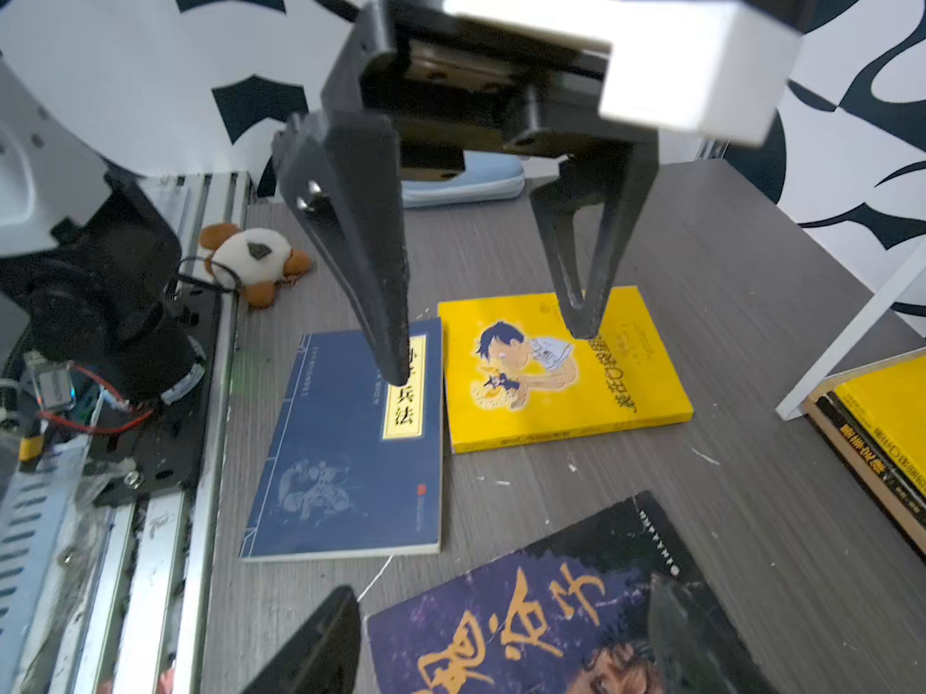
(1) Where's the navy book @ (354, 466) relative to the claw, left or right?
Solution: left
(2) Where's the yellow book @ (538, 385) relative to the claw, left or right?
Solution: right
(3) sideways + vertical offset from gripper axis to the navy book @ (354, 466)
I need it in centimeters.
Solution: 11.2 centimeters to the left, 12.0 centimeters down
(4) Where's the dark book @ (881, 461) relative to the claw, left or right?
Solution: right
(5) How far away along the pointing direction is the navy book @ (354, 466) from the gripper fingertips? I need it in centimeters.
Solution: 18.6 centimeters
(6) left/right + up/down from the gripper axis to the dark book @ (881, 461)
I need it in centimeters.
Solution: 27.8 centimeters to the right, 11.5 centimeters down
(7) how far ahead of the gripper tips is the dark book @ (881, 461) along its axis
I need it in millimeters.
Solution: 182 millimeters
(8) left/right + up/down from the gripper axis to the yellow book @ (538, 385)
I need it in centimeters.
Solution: 2.8 centimeters to the right, 9.8 centimeters down
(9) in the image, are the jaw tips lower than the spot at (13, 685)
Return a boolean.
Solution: false
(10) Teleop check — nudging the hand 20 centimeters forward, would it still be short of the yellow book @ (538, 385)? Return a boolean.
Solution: true
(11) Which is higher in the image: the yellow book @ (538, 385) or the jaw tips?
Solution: the yellow book @ (538, 385)
